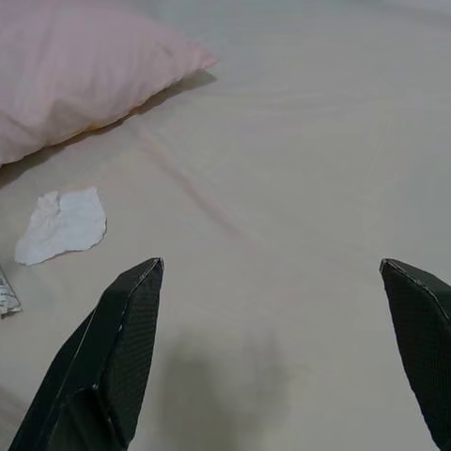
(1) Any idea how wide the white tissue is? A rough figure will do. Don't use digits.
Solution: Nine centimetres
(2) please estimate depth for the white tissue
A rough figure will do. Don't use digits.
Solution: Forty-four centimetres
